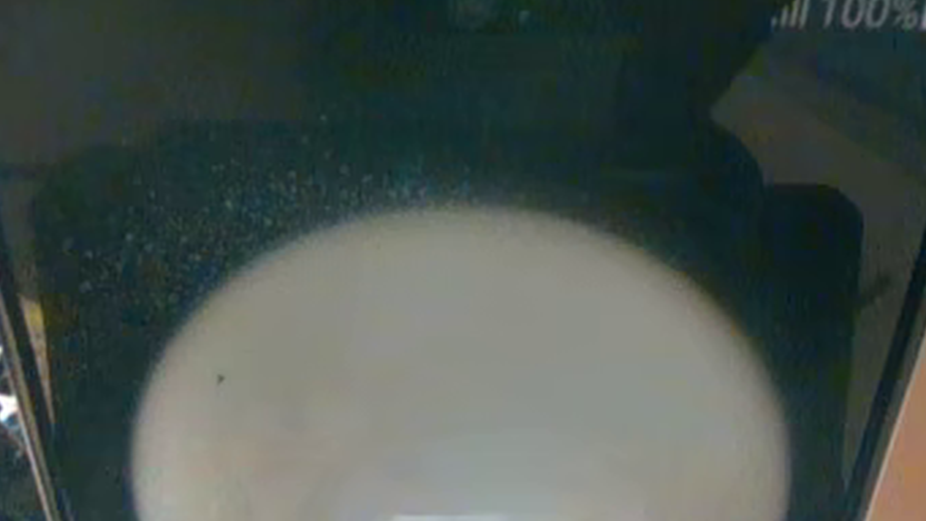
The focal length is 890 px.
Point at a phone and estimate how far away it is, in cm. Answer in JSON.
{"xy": [465, 188], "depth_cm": 6.5}
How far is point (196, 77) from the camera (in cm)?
6.2
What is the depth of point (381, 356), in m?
0.071
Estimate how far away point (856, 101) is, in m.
0.063
